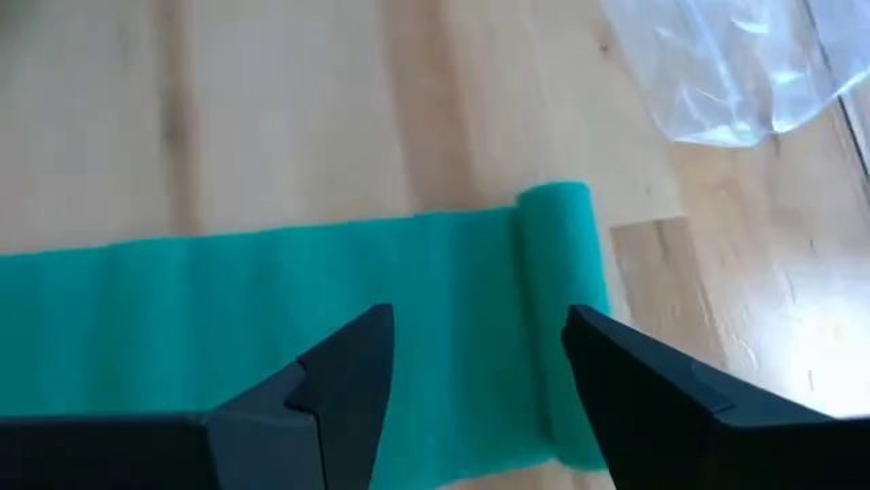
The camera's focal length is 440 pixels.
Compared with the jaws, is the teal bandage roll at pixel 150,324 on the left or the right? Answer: Looks like left.
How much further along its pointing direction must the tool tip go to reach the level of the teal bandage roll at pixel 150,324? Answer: About 29 mm along the axis.
